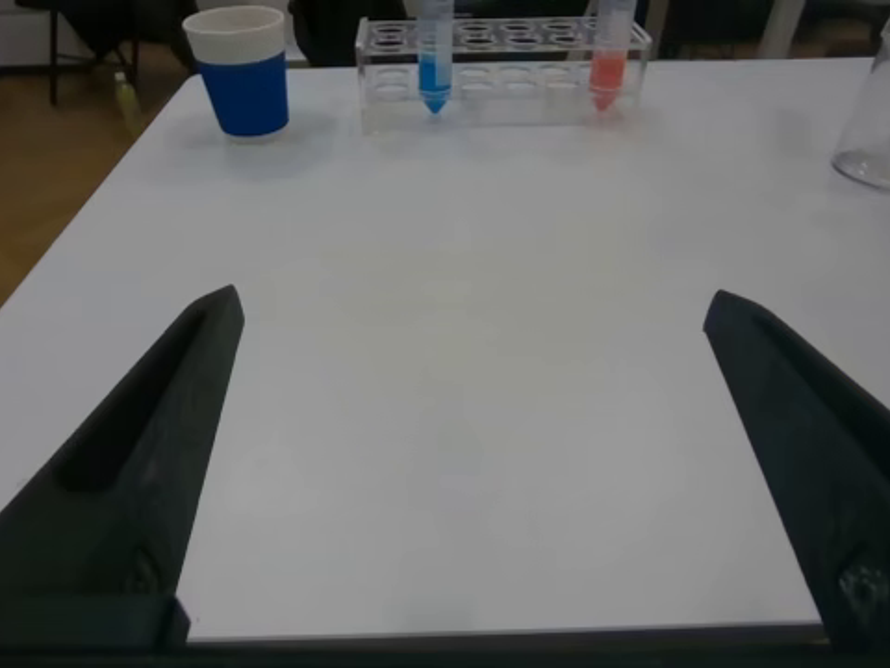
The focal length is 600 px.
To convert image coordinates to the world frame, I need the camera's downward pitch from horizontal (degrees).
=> 43
